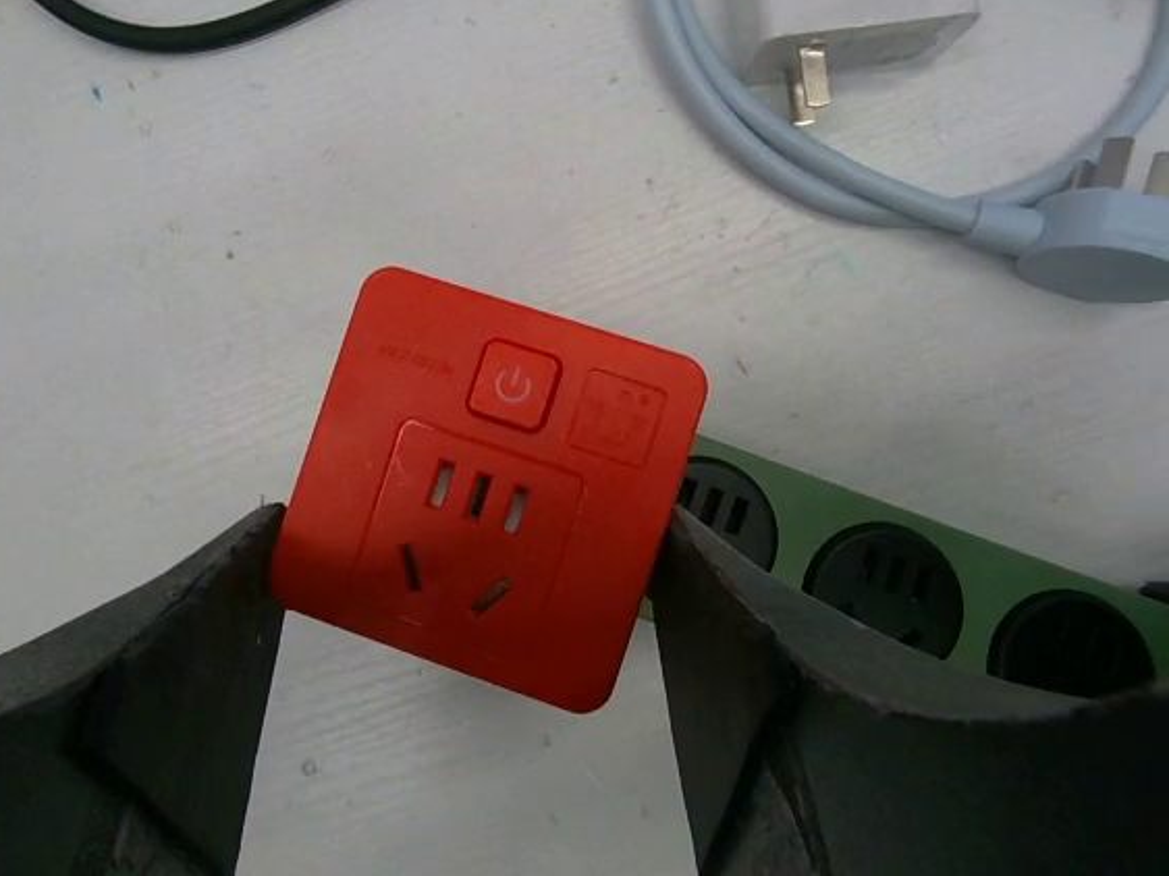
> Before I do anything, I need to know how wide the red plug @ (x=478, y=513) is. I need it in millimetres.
56 mm
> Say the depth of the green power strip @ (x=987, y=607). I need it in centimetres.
18.3 cm
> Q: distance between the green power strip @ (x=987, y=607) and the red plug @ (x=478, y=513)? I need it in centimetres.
13.1 cm
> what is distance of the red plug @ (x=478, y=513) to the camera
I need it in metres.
0.125 m
